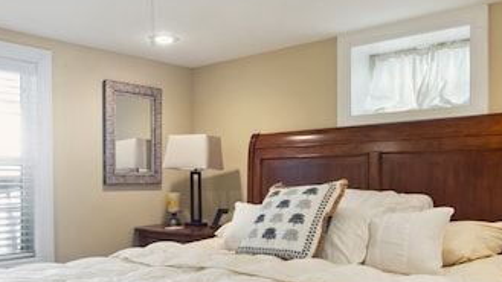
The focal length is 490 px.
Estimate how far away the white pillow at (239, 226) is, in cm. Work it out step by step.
Endpoints: (251, 203), (223, 248)
Real size: about 30.6 cm
Size in pixels = sqrt((251 - 223)^2 + (248 - 203)^2) = 53 px
Depth = focal length * real size / size in pixels = 490 * 30.6 / 53 = 282.9 cm
